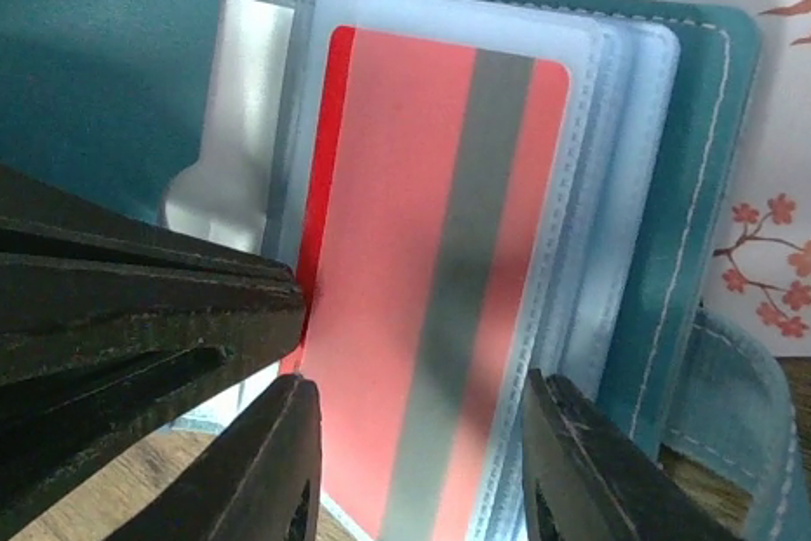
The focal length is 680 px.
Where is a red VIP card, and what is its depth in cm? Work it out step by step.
Pixel: (437, 134)
Edge pixels: (371, 535), (453, 45)
Size in the image = √((453 - 371)² + (535 - 45)²) = 497 px
Real size ≈ 8.4 cm
Depth = focal length × real size / size in the image = 680 × 8.4 / 497 = 11.5 cm
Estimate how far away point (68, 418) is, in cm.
11.8
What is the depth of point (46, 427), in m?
0.117
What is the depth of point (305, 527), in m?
0.092
